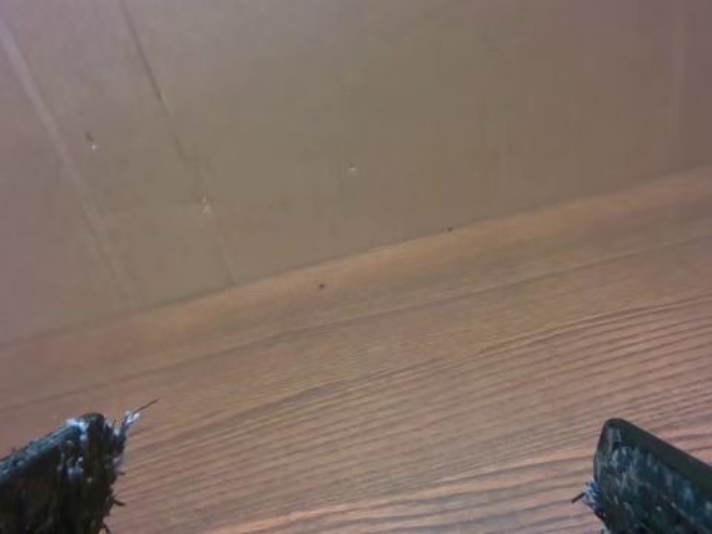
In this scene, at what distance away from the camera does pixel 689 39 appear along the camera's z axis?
0.541 metres

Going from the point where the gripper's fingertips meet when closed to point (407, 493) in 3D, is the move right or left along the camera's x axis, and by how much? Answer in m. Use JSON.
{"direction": "right", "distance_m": 0.030}

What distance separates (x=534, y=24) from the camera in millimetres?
533

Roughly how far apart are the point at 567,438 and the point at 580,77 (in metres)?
0.438

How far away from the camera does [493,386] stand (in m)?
0.358

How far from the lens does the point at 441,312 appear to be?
0.464 metres

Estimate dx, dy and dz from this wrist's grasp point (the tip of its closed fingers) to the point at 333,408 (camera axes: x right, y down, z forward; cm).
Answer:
(-2.0, 7.8, 28.9)

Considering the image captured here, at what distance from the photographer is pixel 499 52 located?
1.785ft

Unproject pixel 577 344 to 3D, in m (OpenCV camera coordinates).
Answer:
(0.173, 0.061, 0.372)

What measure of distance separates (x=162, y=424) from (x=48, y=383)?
0.219 metres

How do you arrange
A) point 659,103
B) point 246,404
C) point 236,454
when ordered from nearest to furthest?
point 236,454 < point 246,404 < point 659,103

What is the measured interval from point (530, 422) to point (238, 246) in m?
0.435

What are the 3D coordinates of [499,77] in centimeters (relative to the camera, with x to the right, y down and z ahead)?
(16.7, -22.0, 55.6)

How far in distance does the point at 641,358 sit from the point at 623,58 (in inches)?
15.16

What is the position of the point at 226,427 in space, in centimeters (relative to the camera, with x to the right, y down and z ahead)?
(-10.6, 13.2, 39.6)

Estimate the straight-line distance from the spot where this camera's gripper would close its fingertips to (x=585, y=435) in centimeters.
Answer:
25.7

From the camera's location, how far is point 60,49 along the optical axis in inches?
21.09

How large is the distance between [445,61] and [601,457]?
0.534 meters

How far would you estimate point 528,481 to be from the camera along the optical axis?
0.920 feet

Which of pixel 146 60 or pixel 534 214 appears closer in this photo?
pixel 146 60

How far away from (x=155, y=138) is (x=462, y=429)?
0.478 metres

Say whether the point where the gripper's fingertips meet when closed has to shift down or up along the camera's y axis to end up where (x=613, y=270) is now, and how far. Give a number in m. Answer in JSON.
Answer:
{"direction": "up", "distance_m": 0.031}

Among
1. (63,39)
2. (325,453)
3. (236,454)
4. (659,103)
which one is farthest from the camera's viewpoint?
(659,103)

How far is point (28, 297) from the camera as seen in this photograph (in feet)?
2.152

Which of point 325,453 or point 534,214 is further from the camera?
point 534,214

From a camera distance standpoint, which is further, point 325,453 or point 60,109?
point 60,109

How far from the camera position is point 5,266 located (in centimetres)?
63.7
